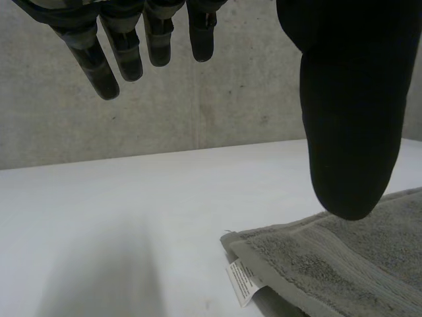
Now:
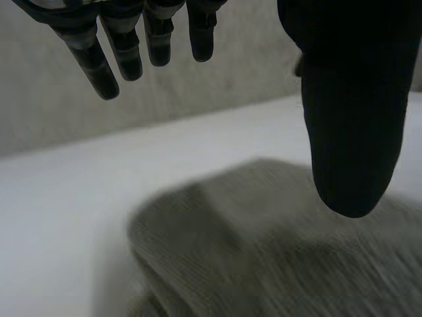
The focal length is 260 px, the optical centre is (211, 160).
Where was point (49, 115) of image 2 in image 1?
[118, 141]
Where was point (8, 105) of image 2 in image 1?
[83, 133]
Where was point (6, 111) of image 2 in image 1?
[82, 138]
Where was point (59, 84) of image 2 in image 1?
[129, 111]
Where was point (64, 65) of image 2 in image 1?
[135, 93]
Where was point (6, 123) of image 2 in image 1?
[80, 149]
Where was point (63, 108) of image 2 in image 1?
[132, 134]
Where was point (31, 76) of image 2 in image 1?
[106, 104]
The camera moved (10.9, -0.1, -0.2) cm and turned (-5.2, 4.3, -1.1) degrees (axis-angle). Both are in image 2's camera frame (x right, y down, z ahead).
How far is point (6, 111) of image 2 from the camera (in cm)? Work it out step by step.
Match in image 1: (82, 138)
Lens distortion: small
With the camera's turn undone = (82, 138) rotated by (5.2, -4.3, 1.1) degrees = (56, 110)
Parallax in x = 56 - 6 = 50 px
Pixels from centre = 56 - 211 = -155 px
Depth = (focal length * move right - pixels from centre * move ahead) / parallax = (260 * 10.9 - (-155) * (-0.2)) / 50 = (2834 - 31) / 50 = 2803 / 50 = 56.1 cm
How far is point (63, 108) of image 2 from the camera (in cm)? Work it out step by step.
Match in image 1: (132, 134)
Lens distortion: small
With the camera's turn undone = (132, 134) rotated by (5.2, -4.3, 1.1) degrees = (110, 107)
Parallax in x = 110 - 63 = 47 px
Pixels from centre = 110 - 211 = -101 px
Depth = (focal length * move right - pixels from centre * move ahead) / parallax = (260 * 10.9 - (-101) * (-0.2)) / 47 = (2834 - 20.2) / 47 = 2813.8 / 47 = 59.9 cm
